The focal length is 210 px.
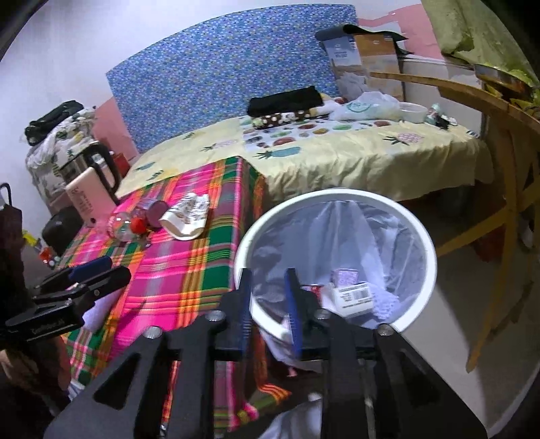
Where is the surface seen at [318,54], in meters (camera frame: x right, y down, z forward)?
(0.373, -1.164, 1.039)

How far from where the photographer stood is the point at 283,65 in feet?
3.603

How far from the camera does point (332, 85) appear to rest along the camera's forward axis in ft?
3.885

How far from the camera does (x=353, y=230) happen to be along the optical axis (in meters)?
0.314

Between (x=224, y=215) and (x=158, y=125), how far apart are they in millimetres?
1406

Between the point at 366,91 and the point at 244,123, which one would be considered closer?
the point at 366,91

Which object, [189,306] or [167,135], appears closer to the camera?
[189,306]

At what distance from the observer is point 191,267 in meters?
0.263

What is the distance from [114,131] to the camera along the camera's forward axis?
1.205 meters

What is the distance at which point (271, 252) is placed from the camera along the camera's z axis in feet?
0.987

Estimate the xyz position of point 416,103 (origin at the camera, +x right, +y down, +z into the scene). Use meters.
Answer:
(0.911, -0.718, 0.828)

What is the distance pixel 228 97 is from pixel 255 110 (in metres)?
0.381

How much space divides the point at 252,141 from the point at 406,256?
788 millimetres

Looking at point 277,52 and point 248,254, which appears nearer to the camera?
point 248,254

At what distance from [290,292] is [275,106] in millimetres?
1116

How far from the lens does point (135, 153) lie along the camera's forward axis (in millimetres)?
1384

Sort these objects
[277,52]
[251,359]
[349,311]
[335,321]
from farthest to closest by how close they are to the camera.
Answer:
[277,52] > [349,311] > [251,359] > [335,321]

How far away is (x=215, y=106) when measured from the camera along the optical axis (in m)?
1.266

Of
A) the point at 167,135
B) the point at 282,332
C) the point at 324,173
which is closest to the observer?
the point at 282,332

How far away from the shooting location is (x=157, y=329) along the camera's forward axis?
6.6 centimetres

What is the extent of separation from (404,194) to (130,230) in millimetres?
793

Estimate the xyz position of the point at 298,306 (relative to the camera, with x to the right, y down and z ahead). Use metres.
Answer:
(0.015, 0.037, 0.087)

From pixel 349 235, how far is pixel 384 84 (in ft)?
3.600
